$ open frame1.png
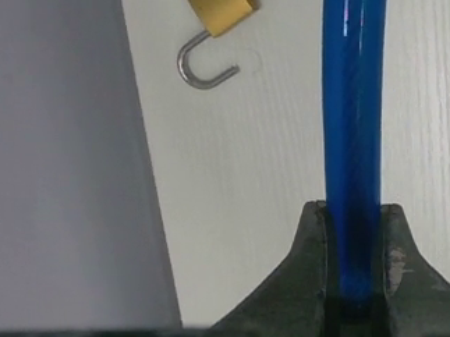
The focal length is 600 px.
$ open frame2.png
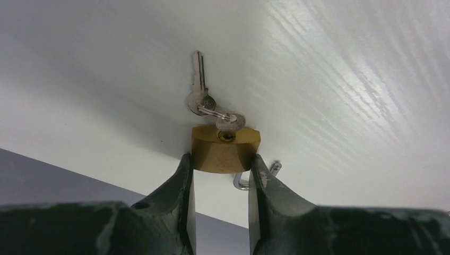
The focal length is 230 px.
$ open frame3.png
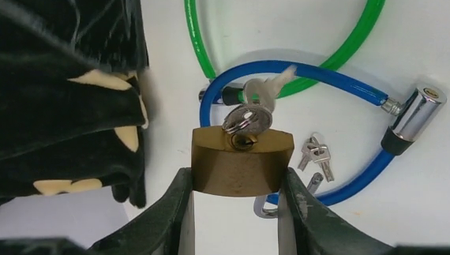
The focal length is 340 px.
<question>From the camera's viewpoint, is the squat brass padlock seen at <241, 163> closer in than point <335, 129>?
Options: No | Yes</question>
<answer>Yes</answer>
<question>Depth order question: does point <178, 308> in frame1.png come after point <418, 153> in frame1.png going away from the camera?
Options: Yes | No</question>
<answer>Yes</answer>
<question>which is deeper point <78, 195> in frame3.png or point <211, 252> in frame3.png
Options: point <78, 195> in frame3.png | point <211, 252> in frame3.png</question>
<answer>point <78, 195> in frame3.png</answer>
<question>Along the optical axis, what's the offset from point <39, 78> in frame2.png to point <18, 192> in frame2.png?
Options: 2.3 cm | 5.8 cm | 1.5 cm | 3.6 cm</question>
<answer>5.8 cm</answer>
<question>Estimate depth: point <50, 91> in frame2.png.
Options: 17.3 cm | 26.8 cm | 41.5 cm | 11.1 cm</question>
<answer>11.1 cm</answer>
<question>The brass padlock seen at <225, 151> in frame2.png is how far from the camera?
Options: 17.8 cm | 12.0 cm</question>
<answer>12.0 cm</answer>
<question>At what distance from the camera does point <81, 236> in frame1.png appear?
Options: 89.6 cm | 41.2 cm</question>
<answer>41.2 cm</answer>
